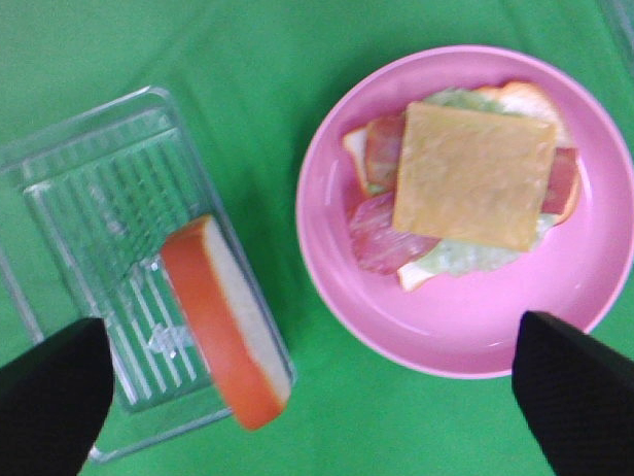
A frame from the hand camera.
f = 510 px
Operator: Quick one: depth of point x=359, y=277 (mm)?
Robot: approximately 337 millimeters
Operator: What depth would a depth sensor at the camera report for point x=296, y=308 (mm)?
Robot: approximately 348 millimeters
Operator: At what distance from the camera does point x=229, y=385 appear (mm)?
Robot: approximately 213 millimeters
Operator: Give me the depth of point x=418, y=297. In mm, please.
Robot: approximately 345 millimeters
